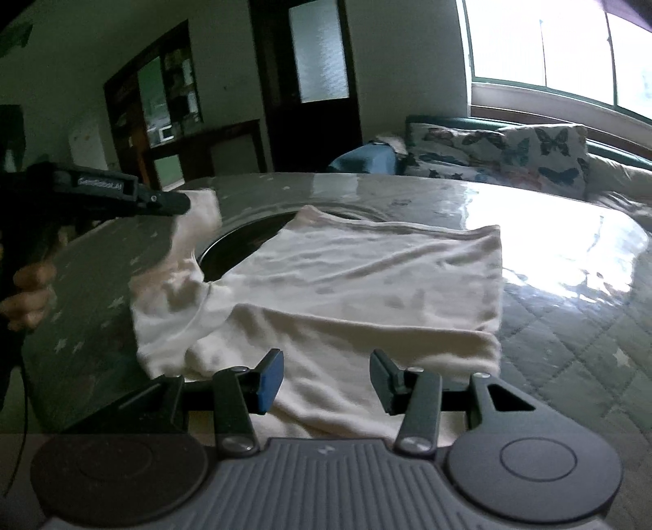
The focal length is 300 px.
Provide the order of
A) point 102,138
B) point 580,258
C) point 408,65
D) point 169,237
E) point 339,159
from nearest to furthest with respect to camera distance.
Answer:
1. point 580,258
2. point 169,237
3. point 339,159
4. point 408,65
5. point 102,138

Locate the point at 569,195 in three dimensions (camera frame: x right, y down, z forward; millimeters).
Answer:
(1344, -484, 1233)

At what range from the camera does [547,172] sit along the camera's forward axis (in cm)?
126.9

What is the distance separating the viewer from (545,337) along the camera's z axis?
0.195 meters

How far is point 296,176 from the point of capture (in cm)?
67.1

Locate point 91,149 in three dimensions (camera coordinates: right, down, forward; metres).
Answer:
(-3.146, -1.773, 2.835)

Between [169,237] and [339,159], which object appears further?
[339,159]

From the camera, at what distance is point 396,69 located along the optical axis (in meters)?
1.614

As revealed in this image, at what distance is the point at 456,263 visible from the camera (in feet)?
0.923

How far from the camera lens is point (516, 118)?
1.576 m

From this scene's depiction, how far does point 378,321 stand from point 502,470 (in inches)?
7.53

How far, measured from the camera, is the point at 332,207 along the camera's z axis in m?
0.469

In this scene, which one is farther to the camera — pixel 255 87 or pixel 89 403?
pixel 255 87

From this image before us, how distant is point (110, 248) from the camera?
469 mm

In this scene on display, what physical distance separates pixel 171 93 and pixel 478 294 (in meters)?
3.735

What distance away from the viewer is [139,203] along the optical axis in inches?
6.99

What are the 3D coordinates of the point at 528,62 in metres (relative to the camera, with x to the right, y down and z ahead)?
(1.639, -1.784, 1.550)

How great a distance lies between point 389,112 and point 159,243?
1892 millimetres

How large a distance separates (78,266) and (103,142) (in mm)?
4642

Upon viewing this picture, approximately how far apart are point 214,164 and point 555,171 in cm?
287.7

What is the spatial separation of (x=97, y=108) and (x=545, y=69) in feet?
18.273

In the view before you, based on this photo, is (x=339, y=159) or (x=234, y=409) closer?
(x=234, y=409)

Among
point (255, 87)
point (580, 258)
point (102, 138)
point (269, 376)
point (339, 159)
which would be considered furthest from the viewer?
point (102, 138)
